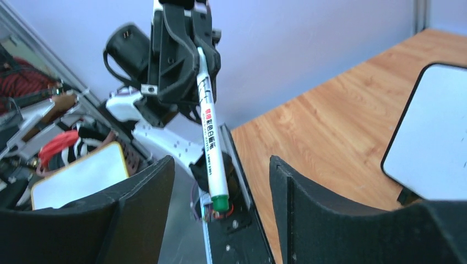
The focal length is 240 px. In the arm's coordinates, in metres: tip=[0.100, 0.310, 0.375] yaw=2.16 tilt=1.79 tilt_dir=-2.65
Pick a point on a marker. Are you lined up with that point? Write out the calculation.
Marker: pixel (213, 152)
Spot straight below the gripper: (221, 161)
Offset right in the image ≈ -0.002 m
Offset up in the image ≈ 0.000 m
Image right, in the arm's axes = (cos(yaw), sin(yaw)) = (cos(2.16), sin(2.16)) = (-0.556, 0.831)
Image up, in the arm's axes = (-sin(yaw), cos(yaw)) = (-0.831, -0.556)
Move = offset right * image right + offset up * image up = -0.002 * (-0.556, 0.831) + 0.000 * (-0.831, -0.556) = (0.001, -0.002) m
Target = tip + move = (0.100, 0.310) + (0.001, -0.002) = (0.101, 0.308) m
Distance to move = sqrt(0.001^2 + (-0.002)^2) = 0.002 m
Lined up (within 0.02 m)? 0.002 < 0.02, so yes
